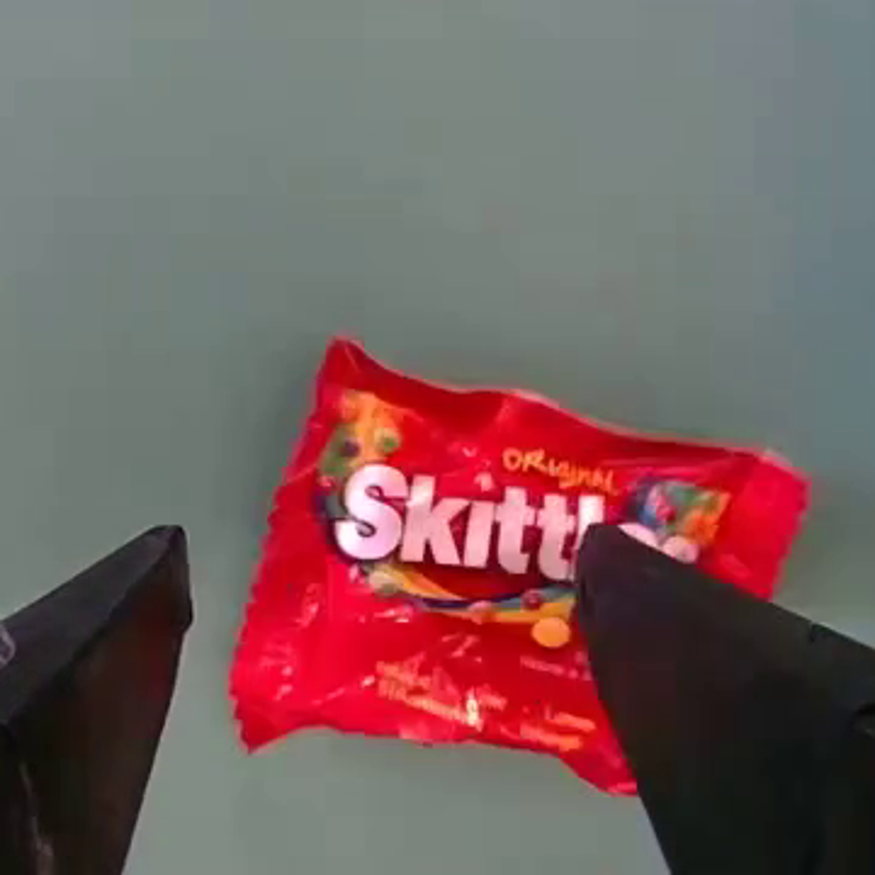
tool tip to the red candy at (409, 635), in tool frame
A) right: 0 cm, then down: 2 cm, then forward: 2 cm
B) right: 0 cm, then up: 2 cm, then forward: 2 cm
A
